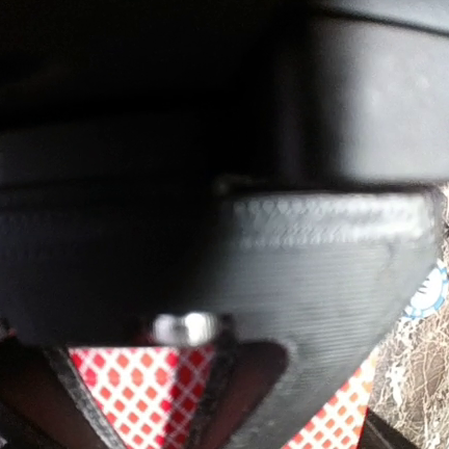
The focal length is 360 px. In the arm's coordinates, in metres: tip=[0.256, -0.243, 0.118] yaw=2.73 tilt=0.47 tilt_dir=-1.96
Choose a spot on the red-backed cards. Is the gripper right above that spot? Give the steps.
Red-backed cards: at (147, 402)
Spot straight below the gripper: (206, 341)
Gap right in the image ≈ -0.011 m
Gap up in the image ≈ 0.019 m, after correcting for the viewing angle (in raw pixels, the point is below the landing spot)
Image right, in the arm's axes = (cos(yaw), sin(yaw)) = (cos(2.73), sin(2.73)) = (-0.916, 0.400)
Image up, in the arm's axes = (-sin(yaw), cos(yaw)) = (-0.400, -0.916)
Move = gap right * image right + gap up * image up = -0.011 * (-0.916, 0.400) + 0.019 * (-0.400, -0.916) = (0.002, -0.022) m
Goal = tip + move = (0.256, -0.243) + (0.002, -0.022) = (0.258, -0.265) m
Length of the move = sqrt(0.002^2 + (-0.022)^2) = 0.022 m
Lined up (within 0.02 m)? 0.022 >= 0.02, so no
